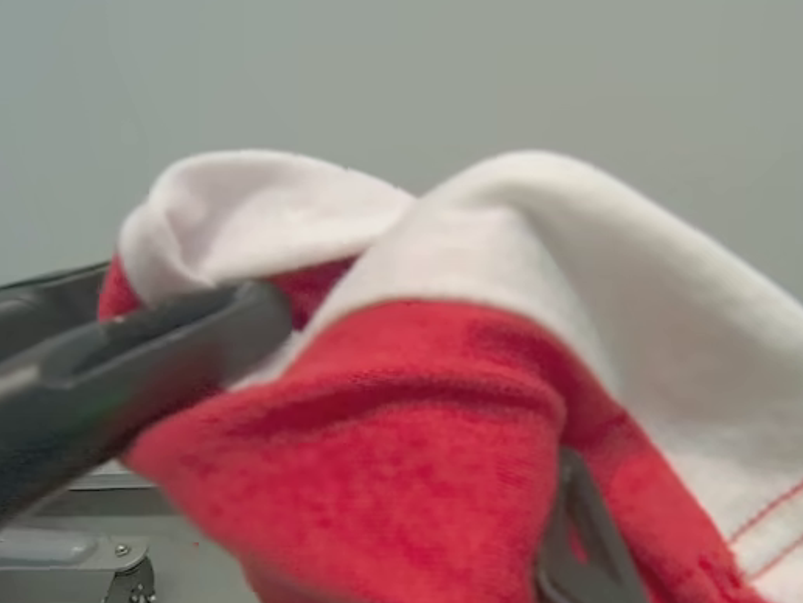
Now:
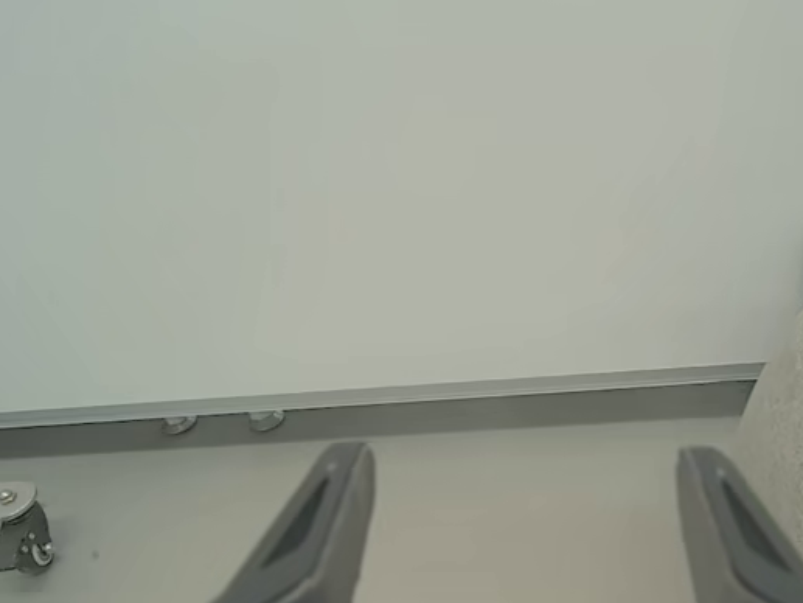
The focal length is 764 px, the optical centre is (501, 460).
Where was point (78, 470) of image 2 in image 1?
[187, 528]
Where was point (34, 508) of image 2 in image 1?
[145, 562]
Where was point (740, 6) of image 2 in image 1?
[798, 139]
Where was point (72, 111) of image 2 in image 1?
hidden
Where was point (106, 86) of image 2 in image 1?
hidden
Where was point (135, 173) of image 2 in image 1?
hidden
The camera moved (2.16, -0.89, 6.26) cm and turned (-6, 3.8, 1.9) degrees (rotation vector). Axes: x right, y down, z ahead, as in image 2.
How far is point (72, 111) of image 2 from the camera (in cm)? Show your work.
Same point in image 1: hidden, so can't triangulate
Estimated depth ≈ 60.9 cm
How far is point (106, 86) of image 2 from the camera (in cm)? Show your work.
Same point in image 1: hidden, so can't triangulate
Estimated depth ≈ 59.5 cm
